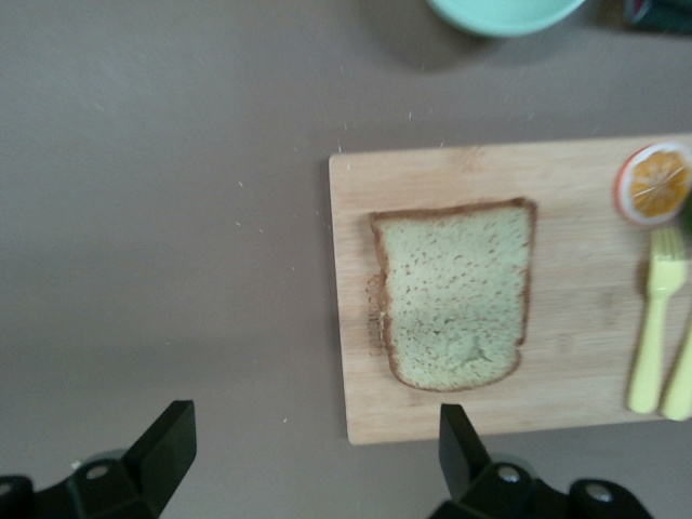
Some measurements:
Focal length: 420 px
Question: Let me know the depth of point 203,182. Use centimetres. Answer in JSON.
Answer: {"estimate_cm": 30.2}

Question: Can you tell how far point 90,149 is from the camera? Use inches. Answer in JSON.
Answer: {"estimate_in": 11.5}

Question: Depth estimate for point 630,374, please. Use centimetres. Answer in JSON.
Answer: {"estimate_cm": 34.4}

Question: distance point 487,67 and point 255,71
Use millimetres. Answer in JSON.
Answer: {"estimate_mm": 159}

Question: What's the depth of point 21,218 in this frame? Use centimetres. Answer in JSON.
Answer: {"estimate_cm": 30.4}

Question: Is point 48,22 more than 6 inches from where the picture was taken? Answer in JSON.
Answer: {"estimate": true}

